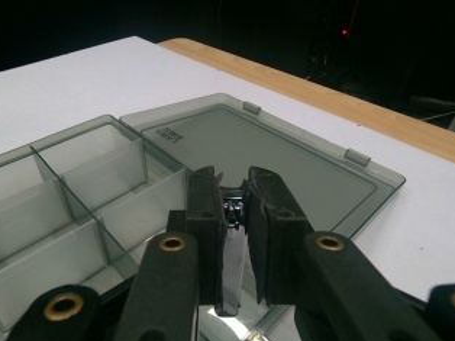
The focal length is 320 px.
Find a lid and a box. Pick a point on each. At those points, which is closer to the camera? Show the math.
Lid: at (260, 153), depth ≈ 28.3 cm
Box: at (6, 232), depth ≈ 18.9 cm
Comparison: 18.9 < 28.3
Closer to the camera: box
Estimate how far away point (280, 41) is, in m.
1.426
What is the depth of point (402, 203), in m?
0.236
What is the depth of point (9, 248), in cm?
19.5
